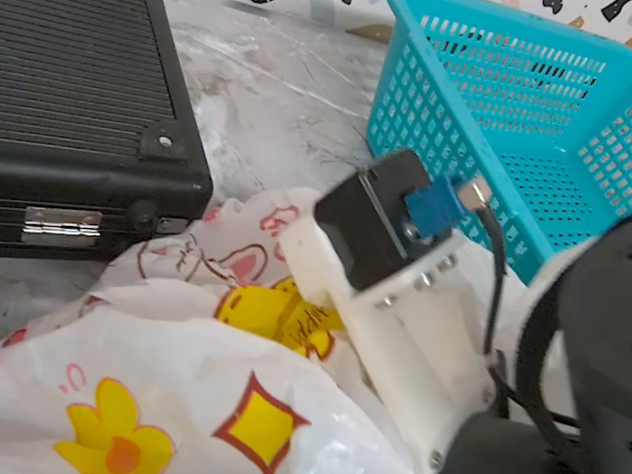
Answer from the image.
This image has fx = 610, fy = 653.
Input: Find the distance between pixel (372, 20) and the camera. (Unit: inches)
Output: ~24.5 in
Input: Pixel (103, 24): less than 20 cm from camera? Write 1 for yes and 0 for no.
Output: 0
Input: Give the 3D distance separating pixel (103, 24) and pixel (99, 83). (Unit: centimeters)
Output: ~4.5 cm
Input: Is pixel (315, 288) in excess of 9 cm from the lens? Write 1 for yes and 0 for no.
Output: 1
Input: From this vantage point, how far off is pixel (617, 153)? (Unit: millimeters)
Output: ~618 mm
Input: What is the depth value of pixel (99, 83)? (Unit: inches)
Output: ~12.1 in
